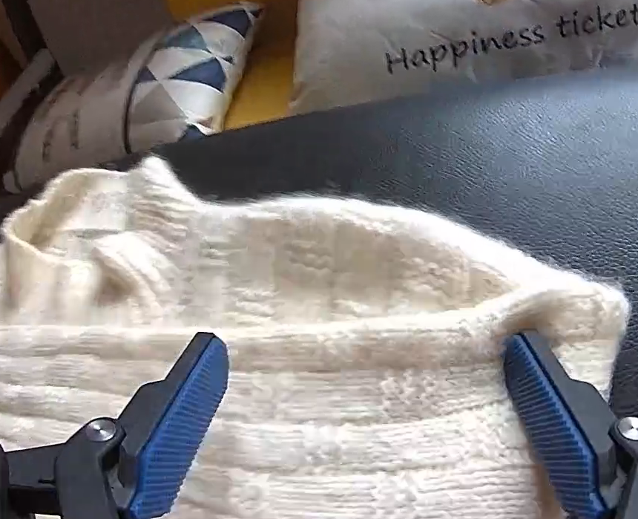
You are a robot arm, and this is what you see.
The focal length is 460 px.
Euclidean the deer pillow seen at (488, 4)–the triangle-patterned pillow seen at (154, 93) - 42 cm
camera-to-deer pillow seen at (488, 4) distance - 38 cm
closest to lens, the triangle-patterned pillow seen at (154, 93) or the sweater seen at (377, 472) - The sweater
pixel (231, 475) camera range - 13 cm
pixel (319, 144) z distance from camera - 21 cm
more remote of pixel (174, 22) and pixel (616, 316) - Pixel (174, 22)
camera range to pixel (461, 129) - 18 cm
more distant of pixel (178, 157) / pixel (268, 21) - Pixel (268, 21)
